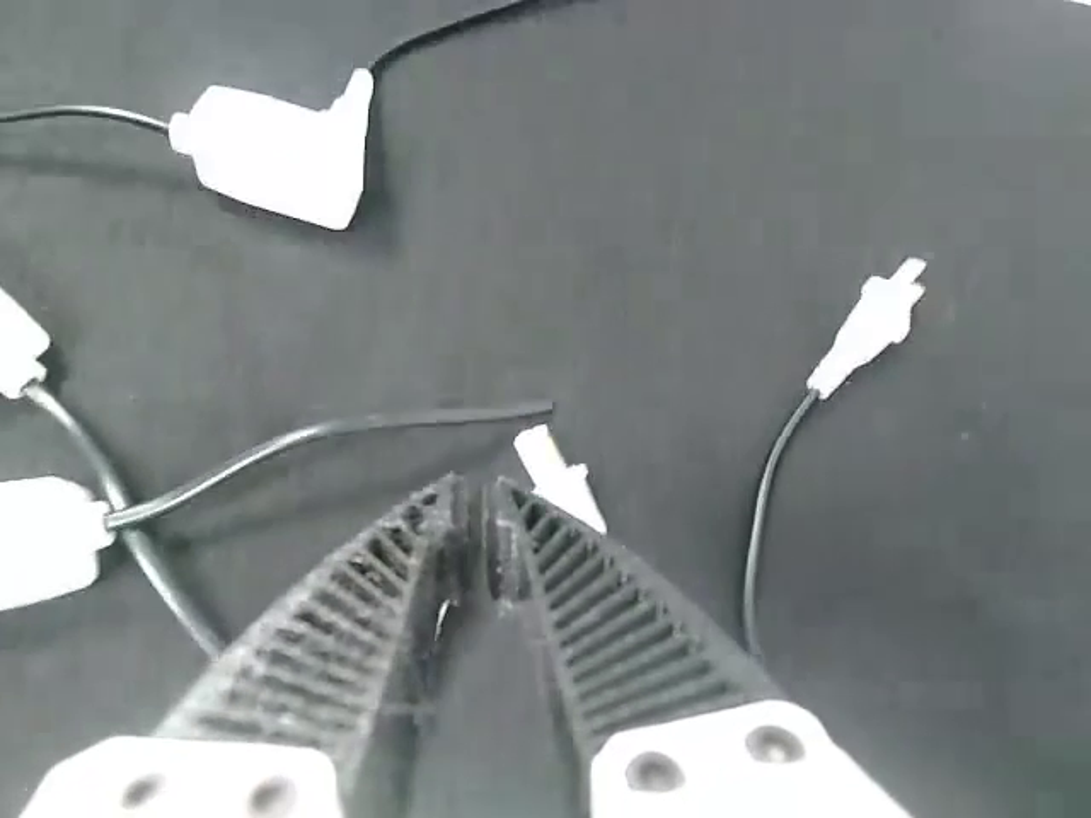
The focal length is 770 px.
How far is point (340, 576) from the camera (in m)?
0.103
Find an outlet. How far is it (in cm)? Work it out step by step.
Location: (275, 154)
Endpoints: (170, 130), (365, 150)
Size in pixels = √((365 - 170)² + (150 - 130)²) = 196 px
Actual size ≈ 5.8 cm
Depth = focal length × actual size / size in pixels = 770 × 5.8 / 196 = 22.8 cm
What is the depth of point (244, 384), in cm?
23.1
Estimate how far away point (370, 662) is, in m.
0.090
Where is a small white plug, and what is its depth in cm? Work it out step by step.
Location: (554, 476)
Endpoints: (517, 437), (605, 521)
Size in pixels = √((605 - 517)² + (521 - 437)²) = 122 px
Actual size ≈ 3.6 cm
Depth = focal length × actual size / size in pixels = 770 × 3.6 / 122 = 22.7 cm
